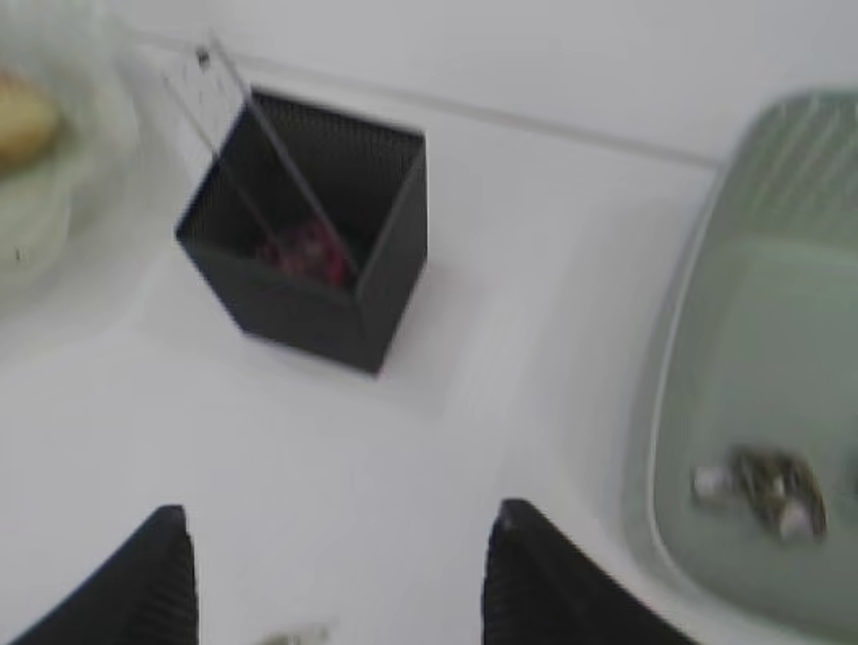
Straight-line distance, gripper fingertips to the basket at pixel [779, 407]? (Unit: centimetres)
28.6 centimetres.
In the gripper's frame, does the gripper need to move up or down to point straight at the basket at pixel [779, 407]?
Down.
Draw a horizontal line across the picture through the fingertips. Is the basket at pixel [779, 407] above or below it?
Above.
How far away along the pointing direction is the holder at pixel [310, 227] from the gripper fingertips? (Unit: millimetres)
249 millimetres.
